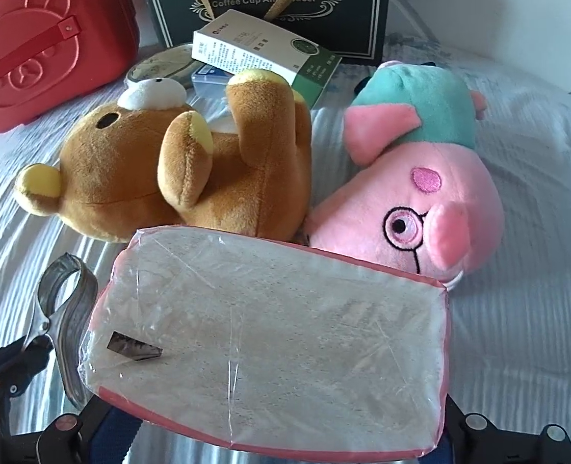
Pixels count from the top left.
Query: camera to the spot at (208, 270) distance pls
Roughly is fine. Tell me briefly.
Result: It's about 8 centimetres away.
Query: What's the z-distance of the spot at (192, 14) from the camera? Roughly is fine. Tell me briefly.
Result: Close to 30 centimetres.
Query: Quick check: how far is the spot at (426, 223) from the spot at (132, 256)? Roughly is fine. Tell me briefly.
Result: I get 13 centimetres.
